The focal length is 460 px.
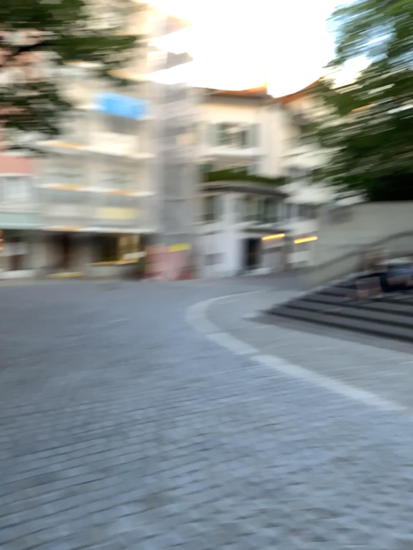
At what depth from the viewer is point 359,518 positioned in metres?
2.61

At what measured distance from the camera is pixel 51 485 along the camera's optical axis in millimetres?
2832

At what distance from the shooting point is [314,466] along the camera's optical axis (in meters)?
3.25

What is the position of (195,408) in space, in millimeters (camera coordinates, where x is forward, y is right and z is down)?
(4348, -93, 1314)

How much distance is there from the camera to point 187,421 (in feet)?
13.2

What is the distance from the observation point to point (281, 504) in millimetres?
2697

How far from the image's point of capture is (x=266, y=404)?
4.55 m

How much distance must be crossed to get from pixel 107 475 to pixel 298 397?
95.7 inches

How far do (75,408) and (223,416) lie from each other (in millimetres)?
1366

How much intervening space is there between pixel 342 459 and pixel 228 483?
3.18 ft

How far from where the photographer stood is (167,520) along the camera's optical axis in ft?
8.16

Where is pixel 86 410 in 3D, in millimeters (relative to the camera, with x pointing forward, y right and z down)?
(4199, -1089, 1289)

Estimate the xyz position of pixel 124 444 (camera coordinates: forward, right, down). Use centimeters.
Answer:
(347, -61, 133)

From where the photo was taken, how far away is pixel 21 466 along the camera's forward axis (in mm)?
3090

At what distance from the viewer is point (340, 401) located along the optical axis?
4.77m
